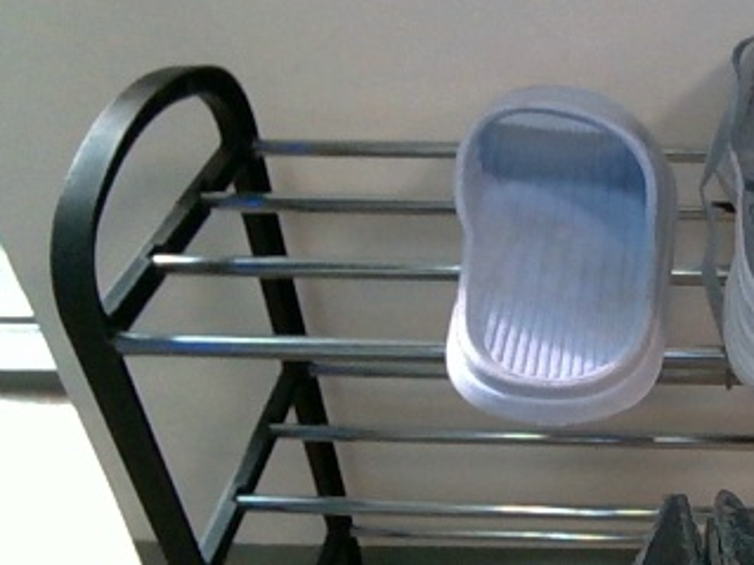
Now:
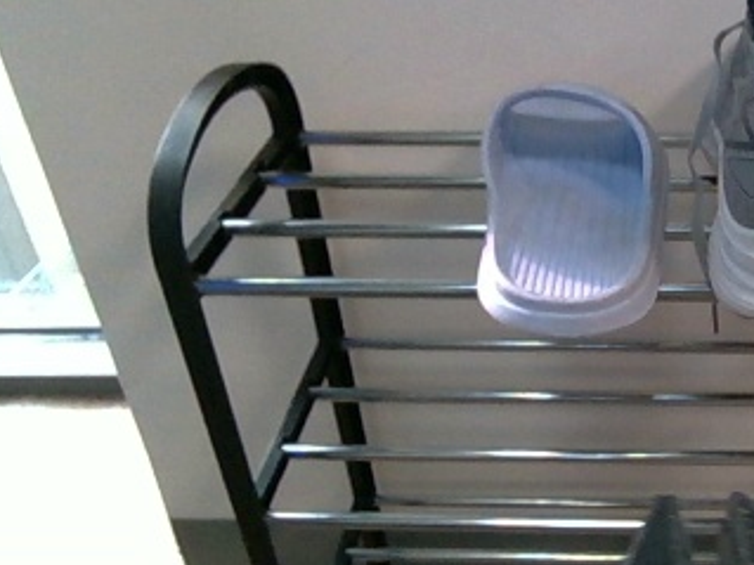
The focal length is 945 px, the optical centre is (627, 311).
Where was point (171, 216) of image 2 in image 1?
[79, 267]
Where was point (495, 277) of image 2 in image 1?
[465, 349]
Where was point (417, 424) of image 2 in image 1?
[396, 449]
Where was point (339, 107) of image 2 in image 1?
[300, 109]
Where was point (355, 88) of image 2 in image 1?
[318, 89]
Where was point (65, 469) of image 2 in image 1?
[32, 471]
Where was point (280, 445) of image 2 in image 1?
[234, 496]
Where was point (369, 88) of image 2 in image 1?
[334, 89]
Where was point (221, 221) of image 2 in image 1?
[151, 257]
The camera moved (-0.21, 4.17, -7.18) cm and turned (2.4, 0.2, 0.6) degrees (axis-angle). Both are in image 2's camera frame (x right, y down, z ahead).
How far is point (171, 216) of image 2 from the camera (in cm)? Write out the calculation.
Same point in image 1: (79, 267)
Lens distortion: small
With the camera's turn undone = (79, 267) rotated by (-2.4, -0.2, -0.6) degrees = (75, 312)
Parallax in x = 75 − 171 = -96 px
Pixels from centre = 75 − 627 = -552 px
Depth = (focal length × move right − pixels from centre × move ahead) / parallax = (945 × (-0.21) − (-552) × (-7.18)) / (-96) = (-198.45 − 3963.36) / (-96) = -4161.81 / (-96) = 43.4 cm
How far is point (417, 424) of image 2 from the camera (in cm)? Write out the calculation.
Same point in image 1: (396, 449)
Lens distortion: small
With the camera's turn undone = (396, 449) rotated by (-2.4, -0.2, -0.6) degrees = (393, 492)
Parallax in y = 492 − 424 = 68 px
Pixels from centre = 492 − 311 = 181 px
Depth = (focal length × move down − pixels from centre × move ahead) / parallax = (945 × 4.17 − 181 × (-7.18)) / 68 = (3940.65 − (-1299.58)) / 68 = 5240.23 / 68 = 77.1 cm
